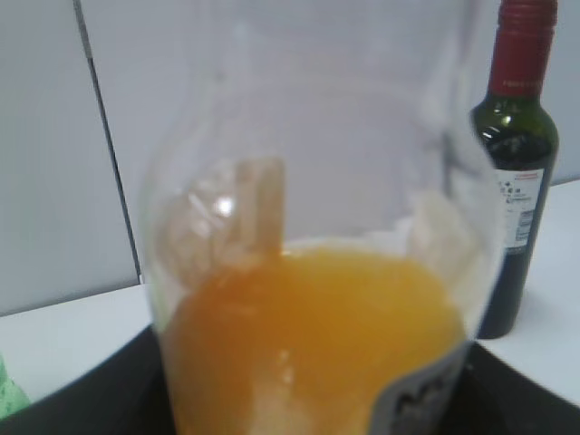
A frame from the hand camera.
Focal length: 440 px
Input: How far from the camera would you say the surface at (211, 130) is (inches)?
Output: 12.9 in
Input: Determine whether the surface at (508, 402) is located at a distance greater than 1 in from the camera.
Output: Yes
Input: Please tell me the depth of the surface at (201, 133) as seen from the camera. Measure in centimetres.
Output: 32.7 cm
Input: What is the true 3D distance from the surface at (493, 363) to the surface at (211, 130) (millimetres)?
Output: 276 mm
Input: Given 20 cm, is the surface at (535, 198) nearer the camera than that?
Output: No
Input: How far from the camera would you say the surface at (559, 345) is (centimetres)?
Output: 31.1 cm
